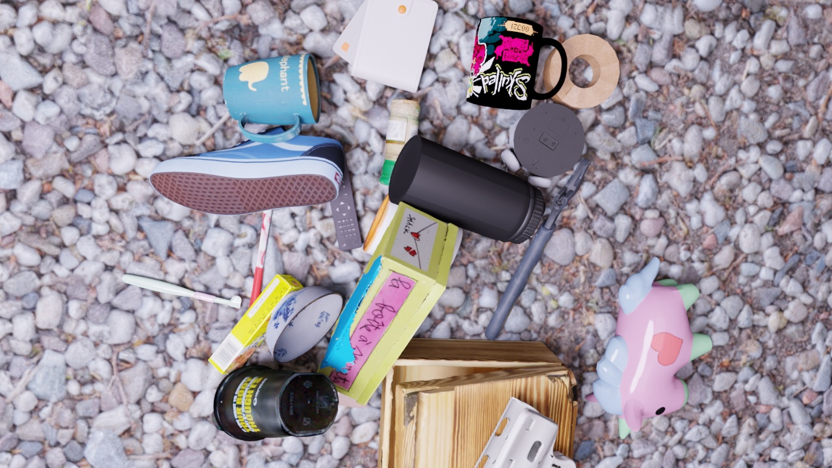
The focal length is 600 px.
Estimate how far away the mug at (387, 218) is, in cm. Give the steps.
Opposite edges: (371, 223), (454, 260)
Real size across the line of sight ≈ 11.6 cm
Size in the image = √((454 - 371)² + (260 - 223)²) = 91 px
Depth = focal length · real size / size in the image = 600 · 11.6 / 91 = 76.5 cm
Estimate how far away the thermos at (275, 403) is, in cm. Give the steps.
Opposite edges: (214, 397), (336, 415)
Real size across the line of sight ≈ 14.8 cm
Size in the image = √((336 - 214)² + (415 - 397)²) = 123 px
Depth = focal length · real size / size in the image = 600 · 14.8 / 123 = 72.2 cm
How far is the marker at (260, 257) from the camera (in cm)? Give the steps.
Opposite edges: (267, 210), (254, 303)
Real size across the line of sight ≈ 12.3 cm
Size in the image = √((267 - 254)² + (303 - 210)²) = 94 px
Depth = focal length · real size / size in the image = 600 · 12.3 / 94 = 78.5 cm
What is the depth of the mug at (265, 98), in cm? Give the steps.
Opposite edges: (223, 98), (320, 98)
Real size across the line of sight ≈ 11.6 cm
Size in the image = 320 - 223 = 97 px
Depth = focal length · real size / size in the image = 600 · 11.6 / 97 = 71.8 cm
